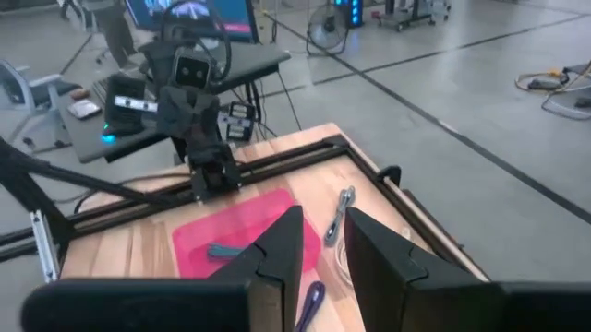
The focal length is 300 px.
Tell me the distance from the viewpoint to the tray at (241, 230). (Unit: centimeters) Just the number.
68.0
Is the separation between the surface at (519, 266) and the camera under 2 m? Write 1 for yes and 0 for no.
1
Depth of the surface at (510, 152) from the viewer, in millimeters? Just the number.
2199
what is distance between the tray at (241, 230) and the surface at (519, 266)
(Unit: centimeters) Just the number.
151.3
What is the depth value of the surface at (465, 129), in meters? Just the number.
2.497
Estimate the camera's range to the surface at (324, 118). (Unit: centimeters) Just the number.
288.6
